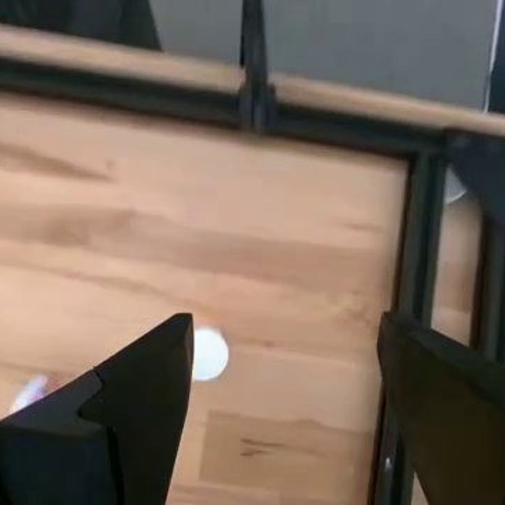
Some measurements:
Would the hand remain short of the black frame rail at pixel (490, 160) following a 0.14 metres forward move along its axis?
Yes
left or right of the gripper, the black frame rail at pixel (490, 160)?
right
